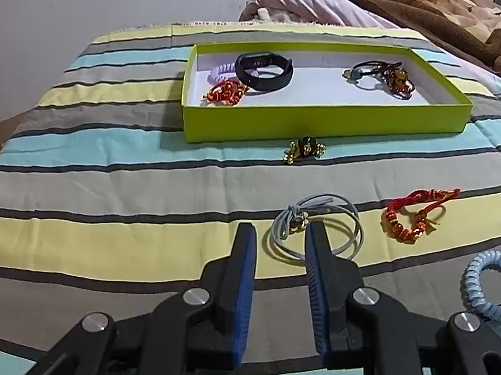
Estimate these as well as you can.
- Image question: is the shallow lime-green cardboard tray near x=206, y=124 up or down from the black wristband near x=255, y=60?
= down
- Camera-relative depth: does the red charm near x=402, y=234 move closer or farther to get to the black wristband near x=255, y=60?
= farther
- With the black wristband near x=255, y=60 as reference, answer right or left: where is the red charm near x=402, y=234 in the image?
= right
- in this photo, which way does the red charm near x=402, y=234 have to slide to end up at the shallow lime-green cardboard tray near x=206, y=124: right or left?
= left
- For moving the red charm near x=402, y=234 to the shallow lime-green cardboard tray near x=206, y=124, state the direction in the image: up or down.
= up
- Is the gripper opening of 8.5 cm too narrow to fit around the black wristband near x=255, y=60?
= no
